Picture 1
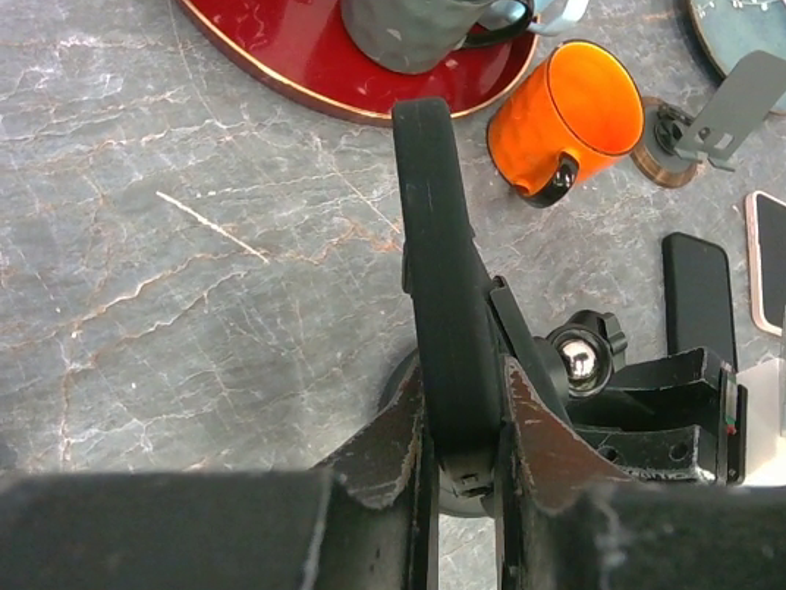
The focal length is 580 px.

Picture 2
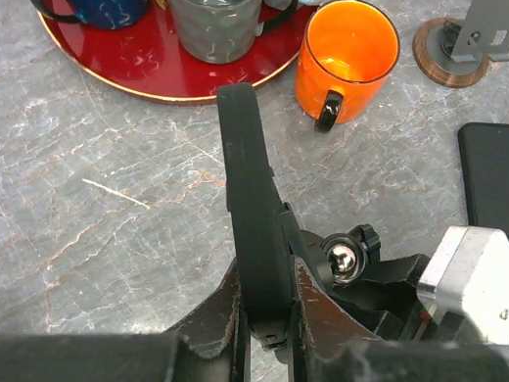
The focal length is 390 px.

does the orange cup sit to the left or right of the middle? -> right
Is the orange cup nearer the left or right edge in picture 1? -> right
